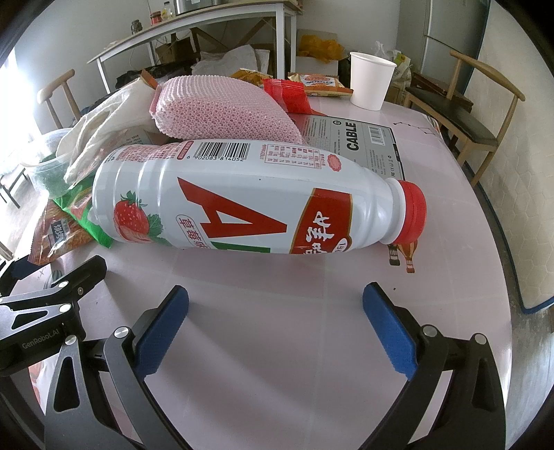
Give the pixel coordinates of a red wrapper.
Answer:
(287, 93)

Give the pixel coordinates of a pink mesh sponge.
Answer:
(225,107)

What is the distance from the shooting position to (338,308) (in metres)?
0.115

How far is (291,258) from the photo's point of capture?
135 mm

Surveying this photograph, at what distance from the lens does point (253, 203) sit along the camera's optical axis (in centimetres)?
8.7

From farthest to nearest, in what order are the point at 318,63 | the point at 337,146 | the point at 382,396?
1. the point at 318,63
2. the point at 337,146
3. the point at 382,396

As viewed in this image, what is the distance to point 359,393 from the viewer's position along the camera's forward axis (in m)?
0.083

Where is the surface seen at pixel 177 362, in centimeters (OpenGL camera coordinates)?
(-5.6, -7.6, -9.3)

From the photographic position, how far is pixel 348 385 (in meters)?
0.087

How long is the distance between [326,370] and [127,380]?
9.5cm

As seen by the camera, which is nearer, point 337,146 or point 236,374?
point 236,374

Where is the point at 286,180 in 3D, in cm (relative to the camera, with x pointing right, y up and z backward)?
(0.4, 1.9, -8.6)

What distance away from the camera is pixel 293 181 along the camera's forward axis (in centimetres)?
8.6

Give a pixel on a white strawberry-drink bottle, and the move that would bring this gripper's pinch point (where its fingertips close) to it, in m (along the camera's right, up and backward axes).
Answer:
[249, 200], offset (-0.012, 0.048, 0.043)

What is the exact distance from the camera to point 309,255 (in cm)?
13.6

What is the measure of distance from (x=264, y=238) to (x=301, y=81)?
1.060 ft

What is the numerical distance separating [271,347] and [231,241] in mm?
61

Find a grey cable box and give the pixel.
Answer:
[360, 142]

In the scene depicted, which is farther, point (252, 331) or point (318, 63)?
point (318, 63)

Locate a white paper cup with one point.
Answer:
[370, 80]

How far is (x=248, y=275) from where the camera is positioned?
12.7 centimetres
